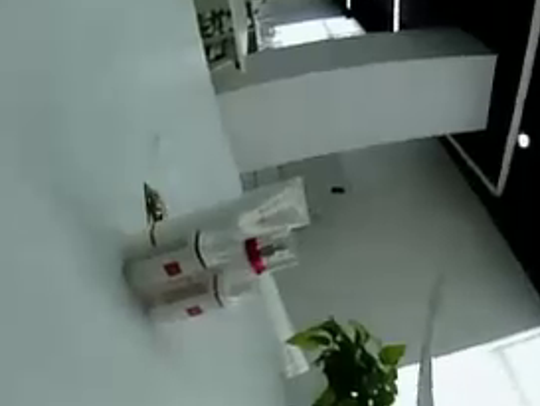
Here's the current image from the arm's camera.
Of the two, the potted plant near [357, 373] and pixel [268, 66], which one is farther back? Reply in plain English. Pixel [268, 66] is farther.
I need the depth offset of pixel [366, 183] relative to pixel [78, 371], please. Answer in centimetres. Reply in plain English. 347.6 cm farther.
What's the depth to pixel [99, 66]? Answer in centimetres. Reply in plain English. Somewhere near 40.2 cm.
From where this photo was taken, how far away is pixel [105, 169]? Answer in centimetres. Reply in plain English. Looks like 39.1 cm.
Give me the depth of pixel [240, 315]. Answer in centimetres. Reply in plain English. I'd estimate 84.8 cm.
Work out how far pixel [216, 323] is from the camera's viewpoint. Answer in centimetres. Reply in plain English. Estimated at 65.1 cm.
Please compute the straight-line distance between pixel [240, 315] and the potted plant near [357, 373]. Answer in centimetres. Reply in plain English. Around 48.6 cm, point to point.
